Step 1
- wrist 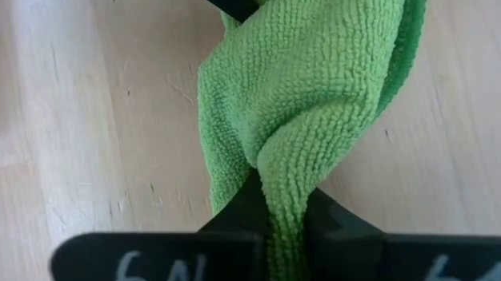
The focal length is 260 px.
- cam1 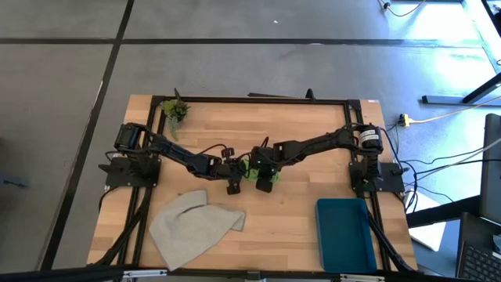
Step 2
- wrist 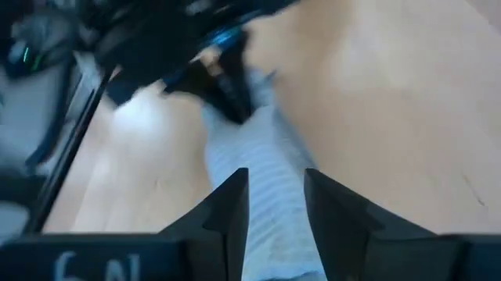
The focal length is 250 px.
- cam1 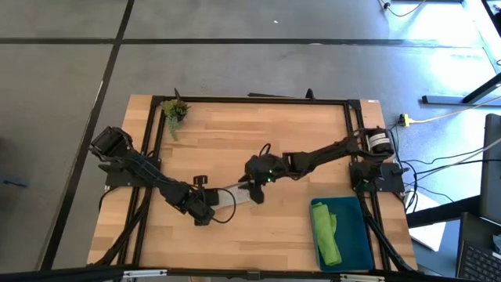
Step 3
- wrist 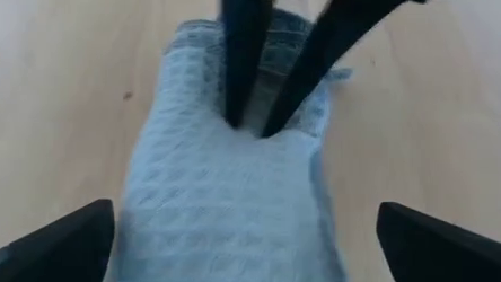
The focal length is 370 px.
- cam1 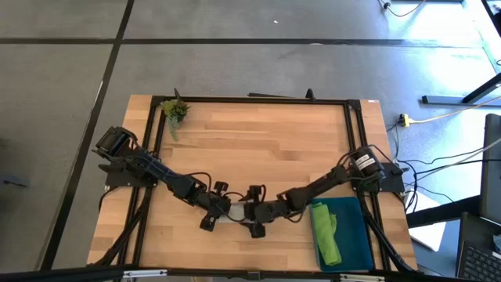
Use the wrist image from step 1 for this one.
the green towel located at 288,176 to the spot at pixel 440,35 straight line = 8 cm
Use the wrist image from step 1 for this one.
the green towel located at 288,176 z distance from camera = 8 cm
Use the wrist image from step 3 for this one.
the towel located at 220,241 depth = 11 cm
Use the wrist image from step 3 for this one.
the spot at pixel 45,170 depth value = 14 cm
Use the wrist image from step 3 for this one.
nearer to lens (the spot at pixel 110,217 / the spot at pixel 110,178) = the spot at pixel 110,217
